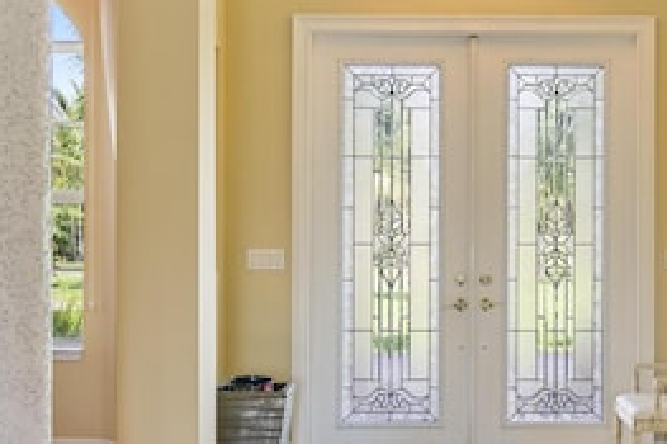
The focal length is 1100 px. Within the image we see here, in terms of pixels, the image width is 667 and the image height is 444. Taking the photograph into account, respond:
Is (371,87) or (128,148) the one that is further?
(371,87)

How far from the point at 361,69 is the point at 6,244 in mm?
3181

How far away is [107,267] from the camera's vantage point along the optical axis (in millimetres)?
6808

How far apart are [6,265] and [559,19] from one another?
3.59m

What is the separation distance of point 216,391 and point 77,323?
2037 mm

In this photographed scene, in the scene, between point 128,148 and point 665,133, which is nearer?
point 128,148

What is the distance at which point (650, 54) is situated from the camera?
574 cm

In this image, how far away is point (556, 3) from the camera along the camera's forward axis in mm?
5815

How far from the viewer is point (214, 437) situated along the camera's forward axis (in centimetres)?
499

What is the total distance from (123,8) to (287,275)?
1.91 m

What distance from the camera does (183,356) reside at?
15.1 feet

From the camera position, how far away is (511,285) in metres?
5.96

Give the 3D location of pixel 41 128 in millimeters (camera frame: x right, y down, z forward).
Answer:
(-815, -269, 3228)

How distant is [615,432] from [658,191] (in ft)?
4.27

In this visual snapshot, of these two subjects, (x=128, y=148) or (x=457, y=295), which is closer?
(x=128, y=148)

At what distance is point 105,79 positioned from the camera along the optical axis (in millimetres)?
6688

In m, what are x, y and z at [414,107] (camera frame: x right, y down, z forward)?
(0.45, -0.63, 6.01)

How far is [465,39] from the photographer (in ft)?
19.5

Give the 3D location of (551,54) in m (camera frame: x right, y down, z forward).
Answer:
(1.19, -0.92, 5.88)

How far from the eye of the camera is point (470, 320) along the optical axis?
5.97 meters

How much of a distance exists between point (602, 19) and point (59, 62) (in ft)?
10.9
